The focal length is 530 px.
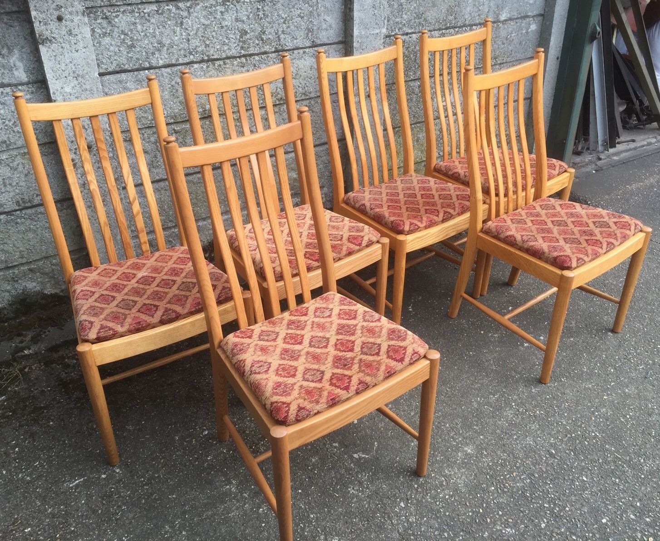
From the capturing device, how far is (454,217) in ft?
7.50

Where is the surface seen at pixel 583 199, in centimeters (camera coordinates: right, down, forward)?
(170, -48, 359)

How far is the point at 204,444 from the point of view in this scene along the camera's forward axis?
190 cm

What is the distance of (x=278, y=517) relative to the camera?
1.43 m

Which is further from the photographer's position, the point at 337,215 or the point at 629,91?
the point at 629,91

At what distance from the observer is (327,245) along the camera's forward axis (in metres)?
1.69

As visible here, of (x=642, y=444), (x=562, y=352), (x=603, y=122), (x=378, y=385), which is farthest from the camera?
(x=603, y=122)

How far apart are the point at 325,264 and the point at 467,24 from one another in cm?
205

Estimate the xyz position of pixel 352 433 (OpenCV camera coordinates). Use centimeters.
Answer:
(8, 59, 193)

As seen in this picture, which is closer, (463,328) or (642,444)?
(642,444)

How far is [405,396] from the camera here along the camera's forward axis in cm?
208

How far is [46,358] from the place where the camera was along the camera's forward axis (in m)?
2.30

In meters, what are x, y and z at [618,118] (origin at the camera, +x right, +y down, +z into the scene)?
(2.30, -1.21, 4.26)

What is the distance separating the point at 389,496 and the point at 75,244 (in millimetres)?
1755

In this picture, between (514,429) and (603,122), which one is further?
(603,122)

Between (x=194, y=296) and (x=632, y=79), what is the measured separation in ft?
14.2

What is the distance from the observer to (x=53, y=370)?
2.24 m

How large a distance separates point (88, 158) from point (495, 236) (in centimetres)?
156

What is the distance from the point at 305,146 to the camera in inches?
60.8

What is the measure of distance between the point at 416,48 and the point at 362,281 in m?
1.35

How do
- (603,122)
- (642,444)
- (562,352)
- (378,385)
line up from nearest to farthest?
(378,385) → (642,444) → (562,352) → (603,122)

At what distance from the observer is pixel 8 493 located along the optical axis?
1730 millimetres

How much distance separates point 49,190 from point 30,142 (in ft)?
0.53
